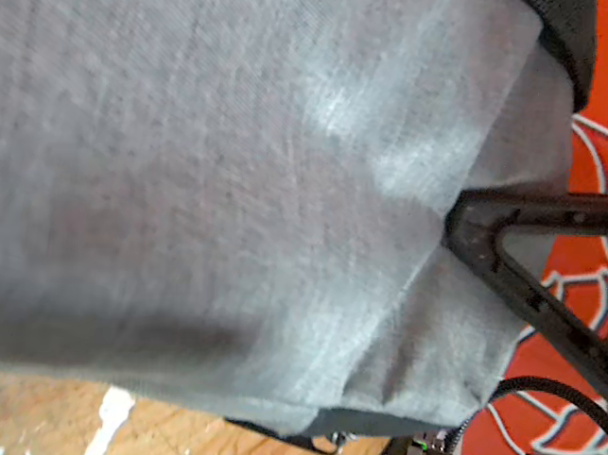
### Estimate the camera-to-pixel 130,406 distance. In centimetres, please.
Approx. 15.4 cm

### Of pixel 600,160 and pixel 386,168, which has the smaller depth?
Pixel 386,168

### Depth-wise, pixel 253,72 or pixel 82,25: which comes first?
Pixel 82,25

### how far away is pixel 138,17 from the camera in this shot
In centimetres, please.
Approx. 7.7 cm

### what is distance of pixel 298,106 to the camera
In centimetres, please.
Approx. 11.8 cm

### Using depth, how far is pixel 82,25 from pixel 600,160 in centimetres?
Approx. 69.8 cm

